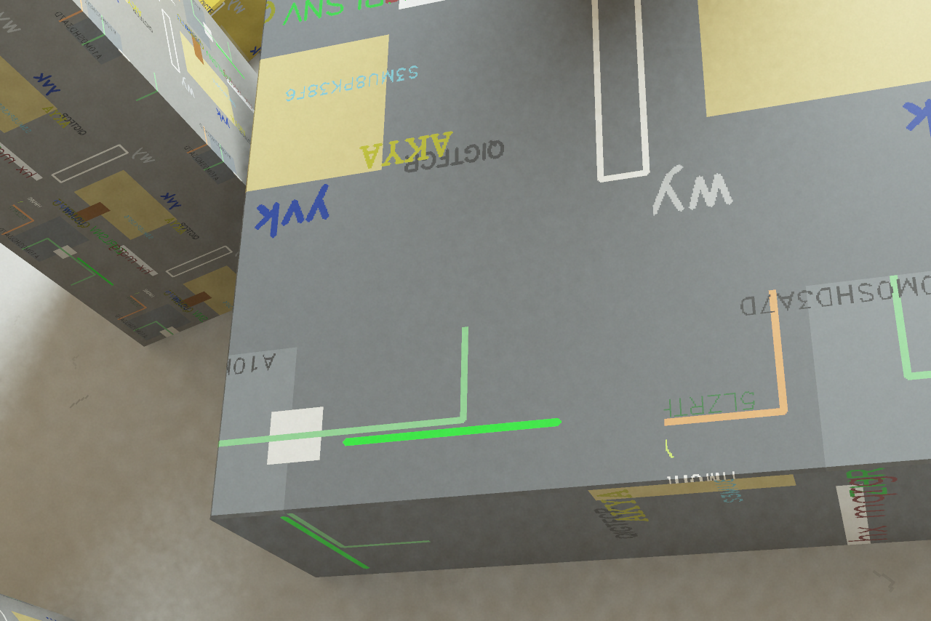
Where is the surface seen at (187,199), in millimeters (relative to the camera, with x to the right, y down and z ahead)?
(-81, -32, 361)

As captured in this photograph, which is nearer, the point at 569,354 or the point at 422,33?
the point at 569,354

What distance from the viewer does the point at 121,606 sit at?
0.384m

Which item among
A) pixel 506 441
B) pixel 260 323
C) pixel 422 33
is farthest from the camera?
pixel 422 33

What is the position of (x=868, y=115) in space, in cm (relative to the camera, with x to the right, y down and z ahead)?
(9.7, -4.7, 30.0)

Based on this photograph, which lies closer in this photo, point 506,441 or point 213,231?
point 506,441

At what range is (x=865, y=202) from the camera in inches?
11.44

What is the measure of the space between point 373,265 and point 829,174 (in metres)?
0.117

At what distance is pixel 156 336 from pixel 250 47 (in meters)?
0.115

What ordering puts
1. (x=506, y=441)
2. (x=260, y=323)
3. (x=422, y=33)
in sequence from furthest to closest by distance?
(x=422, y=33)
(x=260, y=323)
(x=506, y=441)

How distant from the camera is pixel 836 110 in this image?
11.93 inches

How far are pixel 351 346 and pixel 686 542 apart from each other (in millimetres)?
101

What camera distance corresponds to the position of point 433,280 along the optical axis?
319 mm

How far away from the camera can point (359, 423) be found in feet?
1.013

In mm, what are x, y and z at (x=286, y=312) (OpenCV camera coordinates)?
(-47, 0, 330)

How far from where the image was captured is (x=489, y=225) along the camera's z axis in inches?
12.63

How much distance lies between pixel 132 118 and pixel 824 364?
0.185m

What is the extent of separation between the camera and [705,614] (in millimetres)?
328

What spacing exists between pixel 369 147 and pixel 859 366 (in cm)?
14.5

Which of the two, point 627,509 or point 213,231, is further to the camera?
point 213,231

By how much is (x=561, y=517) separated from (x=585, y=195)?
0.081 meters

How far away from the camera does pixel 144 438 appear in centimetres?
40.7

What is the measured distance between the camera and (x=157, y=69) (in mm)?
327
